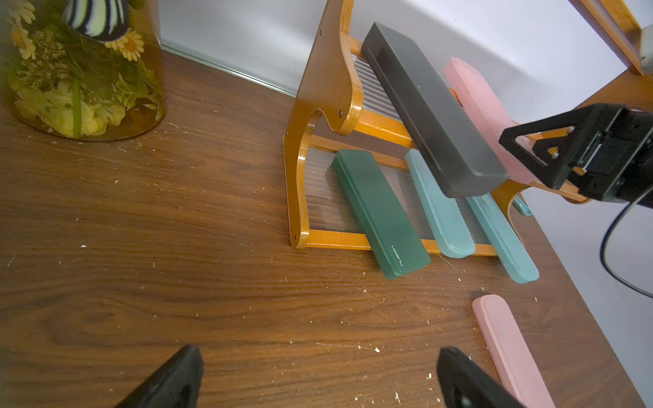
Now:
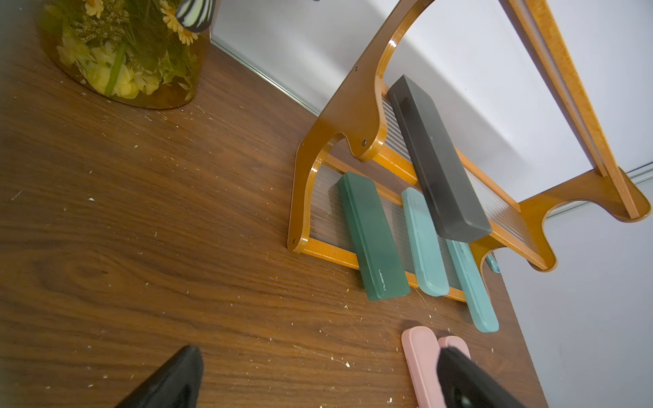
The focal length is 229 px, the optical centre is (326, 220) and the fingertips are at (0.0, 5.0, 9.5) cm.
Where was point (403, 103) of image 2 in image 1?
[381, 55]
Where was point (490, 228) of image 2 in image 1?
[507, 173]
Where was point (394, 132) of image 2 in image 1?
[376, 91]
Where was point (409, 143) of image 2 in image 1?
[395, 99]
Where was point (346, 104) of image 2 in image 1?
[318, 76]
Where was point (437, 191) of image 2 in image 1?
[435, 146]
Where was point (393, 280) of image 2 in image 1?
[409, 253]
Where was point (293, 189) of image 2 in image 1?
[286, 183]
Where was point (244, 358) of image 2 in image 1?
[267, 367]
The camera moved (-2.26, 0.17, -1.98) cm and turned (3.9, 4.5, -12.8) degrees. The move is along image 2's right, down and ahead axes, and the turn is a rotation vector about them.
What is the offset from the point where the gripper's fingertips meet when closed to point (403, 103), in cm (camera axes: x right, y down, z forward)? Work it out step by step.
Same point in image 1: (381, 55)
Lens distortion: small, but non-square pixels can throw off triangulation
Estimated depth: about 26.8 cm
Right of the camera: about 9.0 cm
Down from the camera: about -12.9 cm
Offset = (right, down, depth) - fingertips = (9.0, -12.9, 26.8) - (0.0, 5.0, 9.5) = (9.0, -17.9, 17.3) cm
Would closing now pinch that exact spot? no
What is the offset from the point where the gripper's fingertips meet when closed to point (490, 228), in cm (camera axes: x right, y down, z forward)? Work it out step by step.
Same point in image 1: (507, 173)
Lens distortion: small
Corrected for the turn = (507, 173) rotated by (-3.9, -4.5, 12.8) degrees = (482, 228)
Disparity in x = 482 - 490 = -8 px, too small to triangulate
Estimated depth: about 23.7 cm
Right of the camera = (x - centre x) * depth / focal length = (490 - 326) * 23.7 / 229 = 17.0 cm
Down from the camera = (y - centre y) * depth / focal length = (228 - 220) * 23.7 / 229 = 0.8 cm
Offset = (right, down, depth) - fingertips = (17.0, 0.8, 23.7) - (0.0, 5.0, 9.5) = (17.0, -4.2, 14.2) cm
Would closing now pinch that exact spot? no
